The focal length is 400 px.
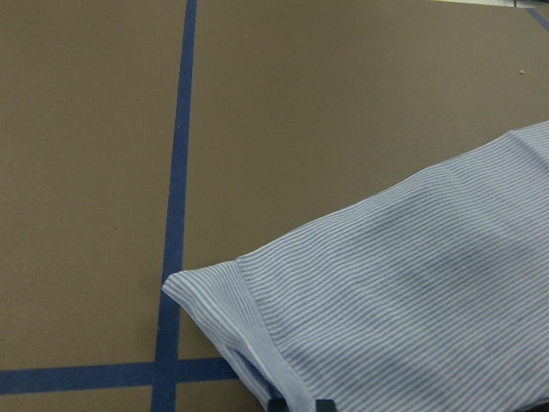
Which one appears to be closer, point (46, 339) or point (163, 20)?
point (46, 339)

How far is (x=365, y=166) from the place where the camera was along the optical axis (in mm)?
272

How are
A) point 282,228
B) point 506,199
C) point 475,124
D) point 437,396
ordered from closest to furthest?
point 437,396
point 282,228
point 506,199
point 475,124

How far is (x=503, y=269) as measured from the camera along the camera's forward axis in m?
0.23

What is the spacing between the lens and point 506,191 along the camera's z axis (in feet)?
0.88

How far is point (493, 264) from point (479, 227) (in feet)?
0.09

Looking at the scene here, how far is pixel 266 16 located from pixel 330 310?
1.021 ft

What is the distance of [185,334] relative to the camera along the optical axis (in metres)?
0.19

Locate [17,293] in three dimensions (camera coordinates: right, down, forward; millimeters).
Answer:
(-123, 41, 190)

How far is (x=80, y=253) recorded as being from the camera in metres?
0.21

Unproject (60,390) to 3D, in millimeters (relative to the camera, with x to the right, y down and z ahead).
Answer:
(-89, 76, 166)

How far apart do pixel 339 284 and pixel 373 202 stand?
66 millimetres

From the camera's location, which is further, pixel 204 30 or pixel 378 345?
pixel 204 30

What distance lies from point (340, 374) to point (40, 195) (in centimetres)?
18.9

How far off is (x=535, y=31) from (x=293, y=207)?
1.303 feet

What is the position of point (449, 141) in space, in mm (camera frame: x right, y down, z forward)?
(131, -51, 300)

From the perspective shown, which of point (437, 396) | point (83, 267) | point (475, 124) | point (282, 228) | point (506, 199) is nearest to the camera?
point (437, 396)

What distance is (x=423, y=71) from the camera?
360 mm

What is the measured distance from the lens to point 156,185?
24.1 cm

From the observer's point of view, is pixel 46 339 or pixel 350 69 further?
pixel 350 69

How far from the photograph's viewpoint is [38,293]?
191 mm

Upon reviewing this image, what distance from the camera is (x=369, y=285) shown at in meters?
0.21

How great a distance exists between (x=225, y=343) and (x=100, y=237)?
0.301 feet
